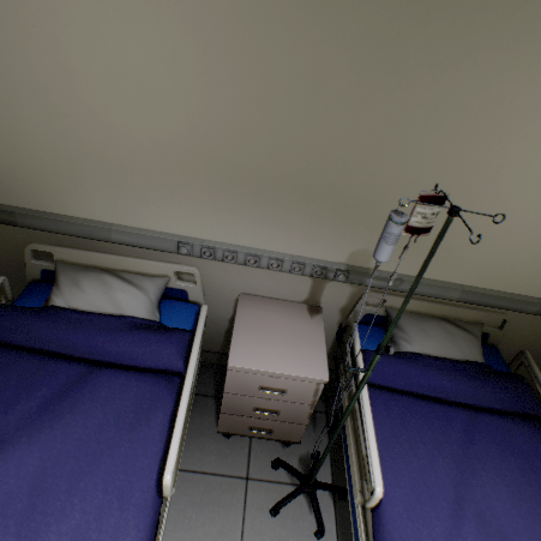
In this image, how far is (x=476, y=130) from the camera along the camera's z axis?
1752 mm

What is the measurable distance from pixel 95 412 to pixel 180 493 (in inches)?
29.9

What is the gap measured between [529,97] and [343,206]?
893 millimetres

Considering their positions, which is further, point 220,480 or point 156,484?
point 220,480

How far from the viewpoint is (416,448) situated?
5.68 ft

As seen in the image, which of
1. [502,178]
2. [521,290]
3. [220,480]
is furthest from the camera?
[521,290]

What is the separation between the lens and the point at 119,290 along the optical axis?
1.99m

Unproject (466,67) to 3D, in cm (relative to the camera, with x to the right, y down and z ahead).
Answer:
(80, -83, 161)

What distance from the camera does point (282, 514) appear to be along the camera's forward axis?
78.7 inches

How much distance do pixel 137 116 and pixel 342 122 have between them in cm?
93

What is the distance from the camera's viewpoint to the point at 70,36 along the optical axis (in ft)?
5.27

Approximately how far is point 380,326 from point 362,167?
102 centimetres

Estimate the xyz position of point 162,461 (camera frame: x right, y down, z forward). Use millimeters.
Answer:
(-435, 771, 1514)

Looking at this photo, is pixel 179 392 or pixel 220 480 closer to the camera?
pixel 179 392

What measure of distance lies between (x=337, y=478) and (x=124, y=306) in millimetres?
1565

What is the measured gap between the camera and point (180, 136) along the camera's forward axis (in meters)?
1.82

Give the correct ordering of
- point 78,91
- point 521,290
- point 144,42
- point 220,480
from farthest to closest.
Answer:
point 521,290
point 220,480
point 78,91
point 144,42

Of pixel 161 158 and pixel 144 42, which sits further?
pixel 161 158

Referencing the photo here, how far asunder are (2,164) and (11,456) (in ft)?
4.54

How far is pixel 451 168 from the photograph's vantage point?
1.86 metres

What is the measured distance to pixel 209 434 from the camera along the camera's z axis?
2.28 metres

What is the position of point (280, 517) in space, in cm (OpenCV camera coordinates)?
(5, 131, 198)

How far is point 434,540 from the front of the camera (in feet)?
4.73
